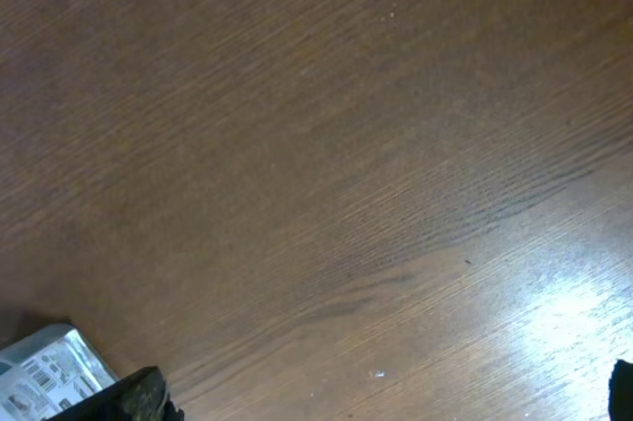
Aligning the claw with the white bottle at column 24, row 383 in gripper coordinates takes 0.21 m to the left and 0.11 m down.
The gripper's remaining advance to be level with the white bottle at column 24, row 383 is 0.12 m.
